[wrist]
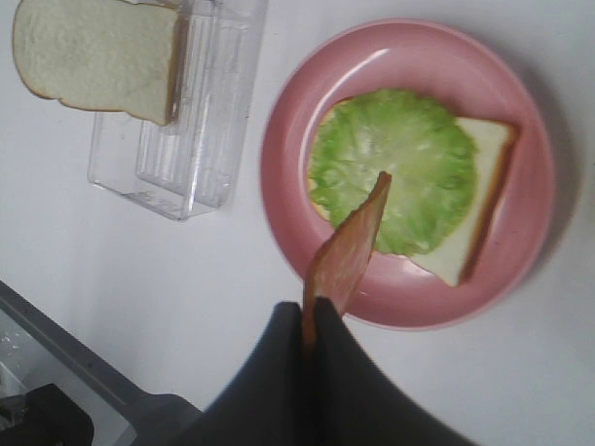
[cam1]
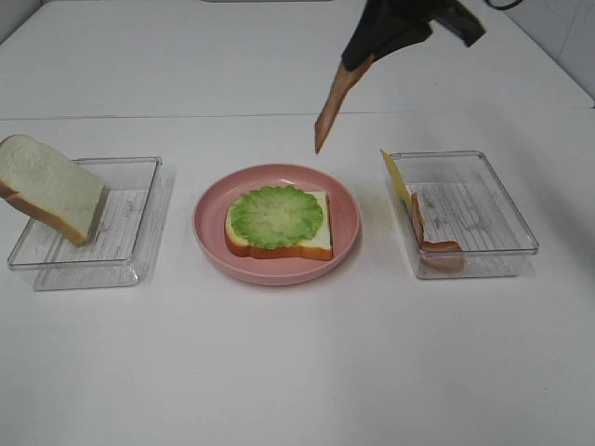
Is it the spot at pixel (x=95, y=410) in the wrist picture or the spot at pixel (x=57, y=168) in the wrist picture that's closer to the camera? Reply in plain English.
The spot at pixel (x=57, y=168) in the wrist picture is nearer.

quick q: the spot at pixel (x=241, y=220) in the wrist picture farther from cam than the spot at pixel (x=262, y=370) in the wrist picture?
Yes.

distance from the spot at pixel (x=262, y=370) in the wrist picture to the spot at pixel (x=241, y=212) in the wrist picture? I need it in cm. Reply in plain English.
Best guess: 35.6 centimeters.

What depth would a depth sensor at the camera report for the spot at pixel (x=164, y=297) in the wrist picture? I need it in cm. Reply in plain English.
Roughly 49.9 centimeters from the viewpoint.

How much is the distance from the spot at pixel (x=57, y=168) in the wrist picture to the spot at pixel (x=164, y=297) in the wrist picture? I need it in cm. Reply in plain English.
Estimated: 22.4 centimeters.

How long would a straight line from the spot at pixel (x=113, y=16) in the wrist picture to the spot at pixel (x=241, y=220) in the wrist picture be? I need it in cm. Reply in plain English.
Around 20.9 centimeters, point to point.

